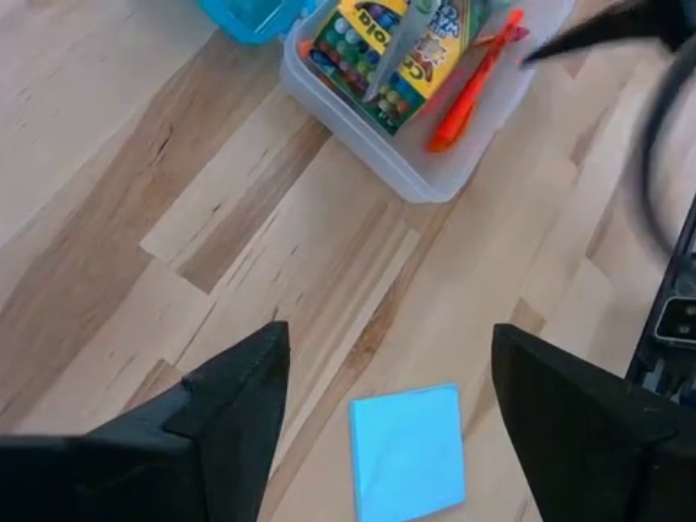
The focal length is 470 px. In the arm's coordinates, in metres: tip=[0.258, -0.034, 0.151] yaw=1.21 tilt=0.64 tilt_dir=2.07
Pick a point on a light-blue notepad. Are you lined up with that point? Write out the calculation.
Light-blue notepad: pixel (408, 453)
Going straight down, the gripper lands at: (245, 333)
Gap right in the picture ~ 0.103 m
Gap up in the picture ~ -0.075 m
Picture right, in the arm's axes = (cos(yaw), sin(yaw)) = (cos(1.21), sin(1.21)) = (0.353, 0.936)
Picture up, in the arm's axes = (-sin(yaw), cos(yaw)) = (-0.936, 0.353)
Move = gap right * picture right + gap up * picture up = 0.103 * (0.353, 0.936) + (-0.075) * (-0.936, 0.353) = (0.107, 0.070) m
Goal = tip + move = (0.258, -0.034) + (0.107, 0.070) = (0.365, 0.036) m
Distance to move = sqrt(0.107**2 + 0.070**2) = 0.128 m
Lined up (within 0.02 m)? 0.128 >= 0.02, so no
